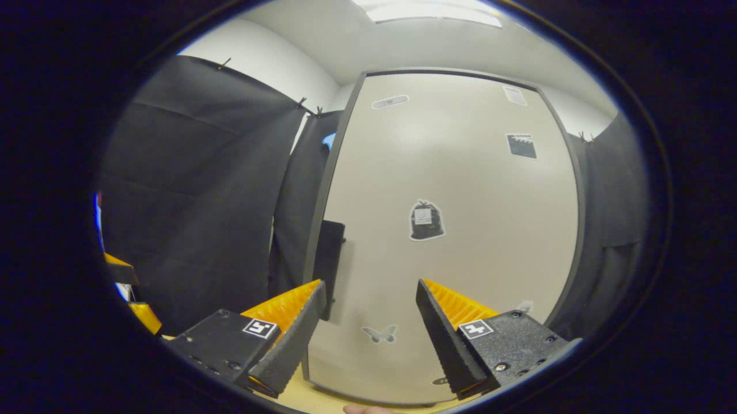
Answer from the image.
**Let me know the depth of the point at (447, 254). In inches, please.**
The camera is 7.7 in from the point at (447, 254).

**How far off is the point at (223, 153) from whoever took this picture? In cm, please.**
73.4 cm, roughly.

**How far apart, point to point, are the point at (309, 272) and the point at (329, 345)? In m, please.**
They're about 0.162 m apart.

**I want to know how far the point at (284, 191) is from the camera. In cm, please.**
99.4 cm or so.

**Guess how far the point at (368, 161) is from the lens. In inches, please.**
Depth: 10.0 in.

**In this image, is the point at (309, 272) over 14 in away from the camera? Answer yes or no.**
no

